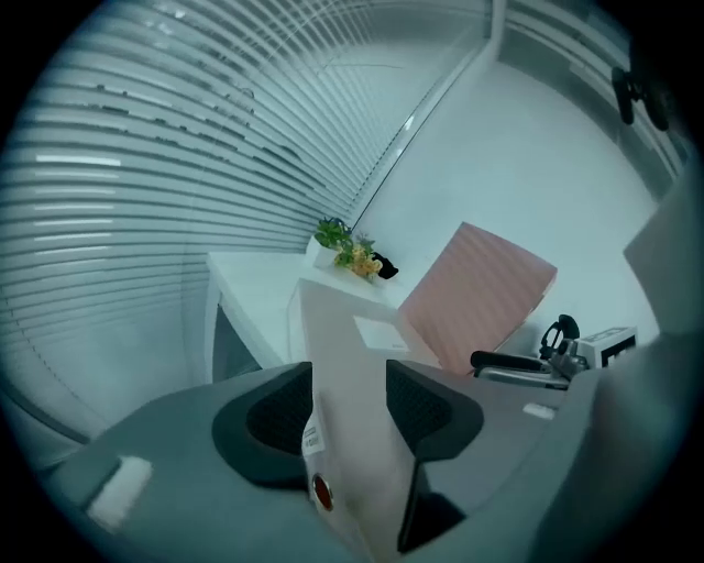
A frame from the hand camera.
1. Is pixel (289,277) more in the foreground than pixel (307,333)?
no
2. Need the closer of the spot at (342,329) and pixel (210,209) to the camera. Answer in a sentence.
The nearer to the camera, of the spot at (342,329) and pixel (210,209), is the spot at (342,329).
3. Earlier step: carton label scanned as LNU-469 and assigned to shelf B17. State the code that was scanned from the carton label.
The carton label was scanned as LNU-469.
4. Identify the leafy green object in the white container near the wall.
It is a potted plant.
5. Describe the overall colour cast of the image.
The image has a cool, bluish-green tint.
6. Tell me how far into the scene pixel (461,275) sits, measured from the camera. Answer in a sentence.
From the lens, pixel (461,275) is about 32.7 cm away.
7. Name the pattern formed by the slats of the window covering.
Parallel stripes
